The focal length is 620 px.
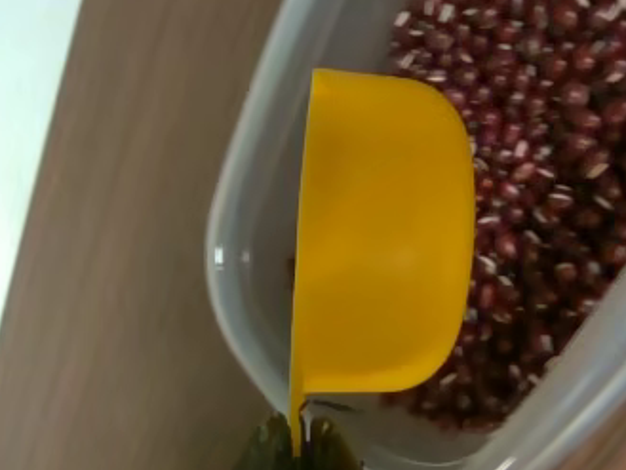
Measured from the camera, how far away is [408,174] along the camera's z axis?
4.12 inches

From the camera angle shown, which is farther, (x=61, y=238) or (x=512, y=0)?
(x=61, y=238)

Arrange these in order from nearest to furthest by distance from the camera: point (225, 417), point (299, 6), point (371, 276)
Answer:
point (371, 276) → point (299, 6) → point (225, 417)

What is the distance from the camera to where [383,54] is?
0.610 ft

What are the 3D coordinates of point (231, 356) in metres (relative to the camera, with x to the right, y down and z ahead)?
(-0.041, 0.061, 0.309)

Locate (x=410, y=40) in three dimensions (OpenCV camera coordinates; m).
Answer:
(0.029, -0.057, 0.181)

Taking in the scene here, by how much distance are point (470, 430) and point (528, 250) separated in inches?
1.95

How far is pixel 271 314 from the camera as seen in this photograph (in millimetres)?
190

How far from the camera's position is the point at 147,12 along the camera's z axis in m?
0.359

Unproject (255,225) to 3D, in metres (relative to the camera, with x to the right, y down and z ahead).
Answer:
(-0.018, -0.003, 0.193)

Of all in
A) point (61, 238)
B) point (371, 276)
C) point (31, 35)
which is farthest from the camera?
point (61, 238)

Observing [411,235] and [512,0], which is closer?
[411,235]

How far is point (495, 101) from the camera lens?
0.165 meters

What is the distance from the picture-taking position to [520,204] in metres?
0.161

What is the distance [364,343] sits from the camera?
0.103 m

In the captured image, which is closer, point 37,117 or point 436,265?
point 436,265

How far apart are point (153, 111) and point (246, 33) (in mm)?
88

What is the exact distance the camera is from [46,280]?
0.463 metres

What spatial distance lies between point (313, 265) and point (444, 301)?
23mm

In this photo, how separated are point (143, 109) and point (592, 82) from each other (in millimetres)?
275

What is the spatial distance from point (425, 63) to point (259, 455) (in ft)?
0.436

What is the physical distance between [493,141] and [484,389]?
0.065 meters

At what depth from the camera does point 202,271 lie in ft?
1.066
